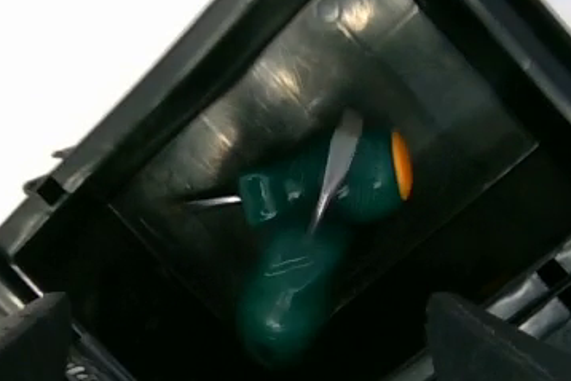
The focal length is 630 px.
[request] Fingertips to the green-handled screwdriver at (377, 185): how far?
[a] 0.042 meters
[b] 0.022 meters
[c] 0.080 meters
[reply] c
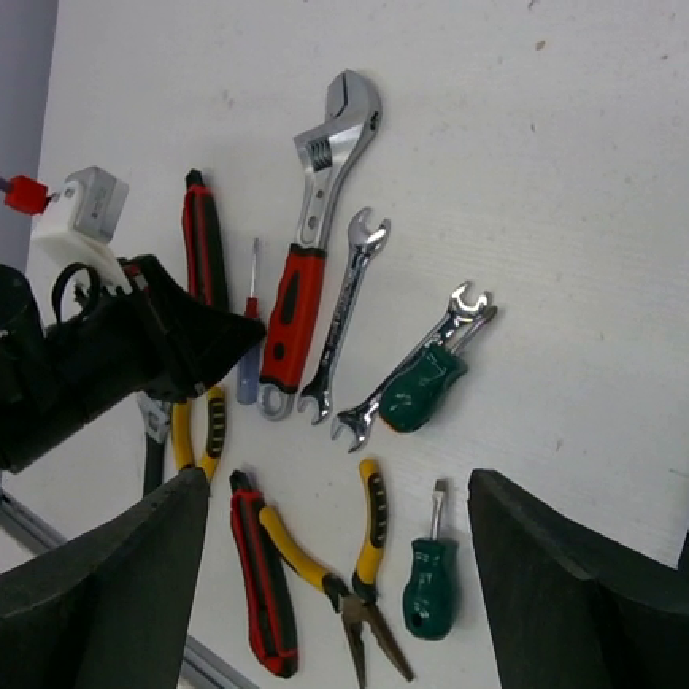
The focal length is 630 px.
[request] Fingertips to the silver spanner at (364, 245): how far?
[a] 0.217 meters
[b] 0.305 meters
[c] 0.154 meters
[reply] b
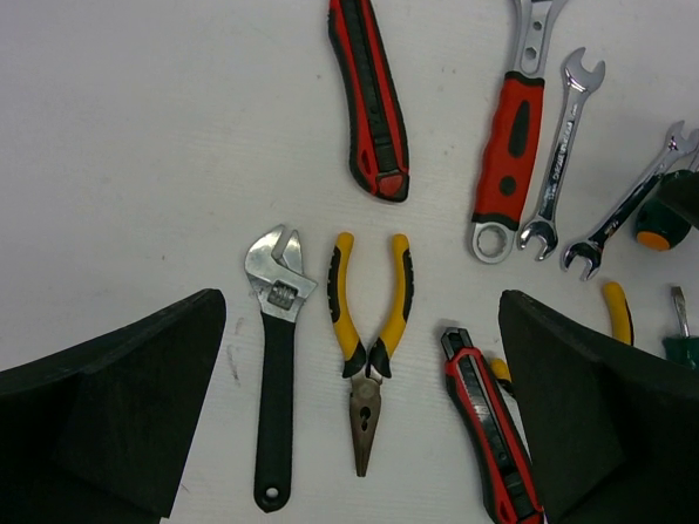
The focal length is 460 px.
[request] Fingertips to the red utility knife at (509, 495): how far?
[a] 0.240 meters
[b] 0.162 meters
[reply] a
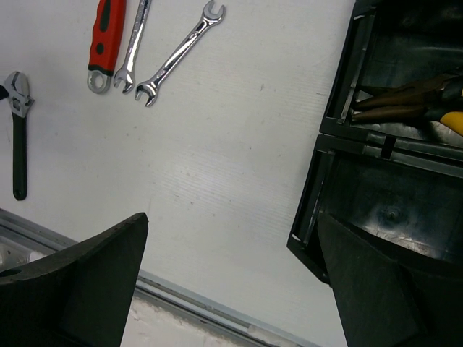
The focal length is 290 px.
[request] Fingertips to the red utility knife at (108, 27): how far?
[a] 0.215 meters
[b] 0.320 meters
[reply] b
